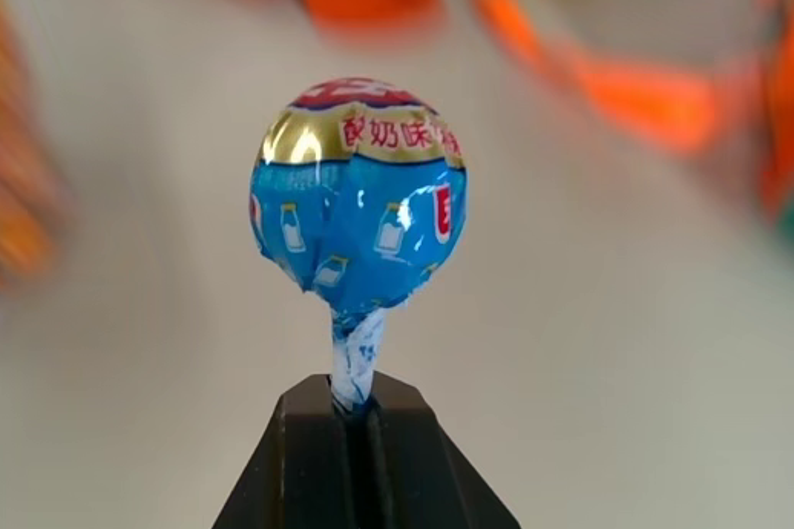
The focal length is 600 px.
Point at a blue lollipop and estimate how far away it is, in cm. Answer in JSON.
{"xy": [357, 183], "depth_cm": 7.6}
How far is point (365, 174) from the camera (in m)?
0.077
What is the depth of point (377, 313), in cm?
7.9
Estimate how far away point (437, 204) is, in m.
0.079
